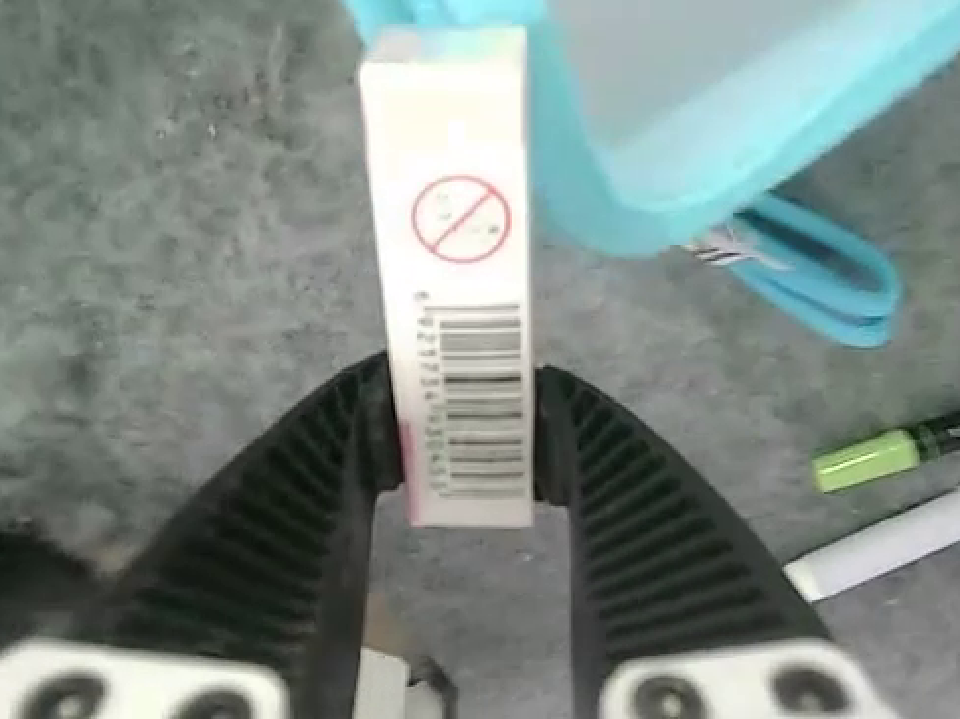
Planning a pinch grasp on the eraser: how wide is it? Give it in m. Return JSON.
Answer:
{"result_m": 0.018}
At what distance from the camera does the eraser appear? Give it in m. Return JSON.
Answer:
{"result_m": 0.100}
